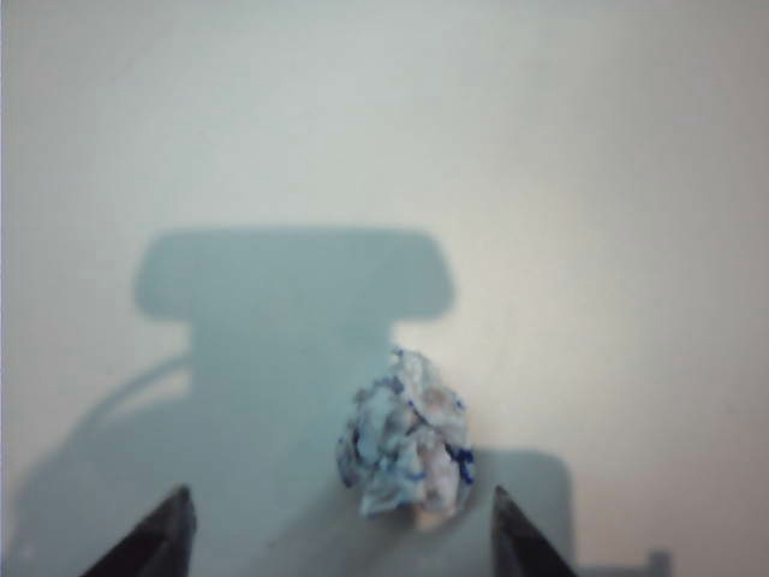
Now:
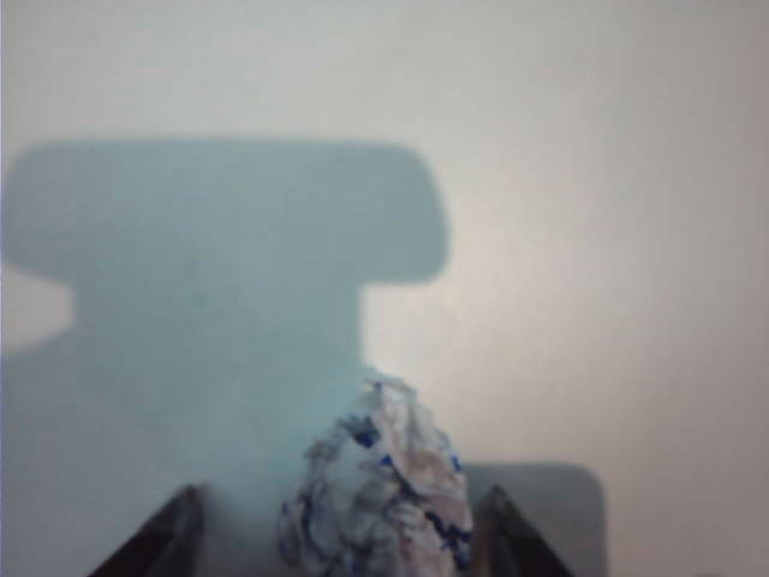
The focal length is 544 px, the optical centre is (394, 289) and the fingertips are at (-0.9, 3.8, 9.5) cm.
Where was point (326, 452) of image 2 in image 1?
[366, 397]
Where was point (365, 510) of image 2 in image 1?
[394, 432]
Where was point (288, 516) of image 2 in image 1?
[343, 443]
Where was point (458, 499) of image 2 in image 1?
[460, 427]
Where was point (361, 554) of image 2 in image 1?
[391, 458]
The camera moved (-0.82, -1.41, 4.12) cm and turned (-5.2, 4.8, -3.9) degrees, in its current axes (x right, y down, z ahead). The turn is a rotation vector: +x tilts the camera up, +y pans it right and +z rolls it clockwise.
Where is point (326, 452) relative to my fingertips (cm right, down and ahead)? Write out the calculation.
Same point in image 1: (366, 397)
Lens distortion: small
With the camera's turn undone = (366, 397) rotated by (5.2, -4.8, 3.9) degrees = (315, 343)
Parallax in y = 343 − 452 = -109 px
Pixels from centre = 343 − 289 = 54 px
Depth = (focal length × move down − pixels from centre × move ahead) ÷ parallax = (544 × (-1.41) − 54 × 4.12) ÷ (-109) = (-767.04 − 222.48) ÷ (-109) = -989.52 ÷ (-109) = 9.1 cm
Right of the camera = (x − centre x) × depth ÷ focal length = (326 − 394) × 9.1 ÷ 544 = -1.1 cm
Down from the camera = (y − centre y) × depth ÷ focal length = (452 − 289) × 9.1 ÷ 544 = 2.7 cm
From the fingertips = (right, down, depth) − fingertips = (-1.1, 2.7, 9.1) − (-0.9, 3.8, 9.5) = (-0.2, -1.1, -0.4) cm
Is that point where the fingertips would close? maybe
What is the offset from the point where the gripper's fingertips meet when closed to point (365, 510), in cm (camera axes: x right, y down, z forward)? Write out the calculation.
Same point in image 1: (394, 432)
Lens distortion: small
With the camera's turn undone = (394, 432) rotated by (5.2, -4.8, 3.9) degrees = (341, 379)
Parallax in y = 379 − 510 = -131 px
Pixels from centre = 379 − 289 = 90 px
Depth = (focal length × move down − pixels from centre × move ahead) ÷ parallax = (544 × (-1.41) − 90 × 4.12) ÷ (-131) = (-767.04 − 370.8) ÷ (-131) = -1137.84 ÷ (-131) = 8.7 cm
Right of the camera = (x − centre x) × depth ÷ focal length = (365 − 394) × 8.7 ÷ 544 = -0.5 cm
Down from the camera = (y − centre y) × depth ÷ focal length = (510 − 289) × 8.7 ÷ 544 = 3.5 cm
From the fingertips = (right, down, depth) − fingertips = (-0.5, 3.5, 8.7) − (-0.9, 3.8, 9.5) = (0.4, -0.3, -0.8) cm
Is that point where the fingertips would close? yes
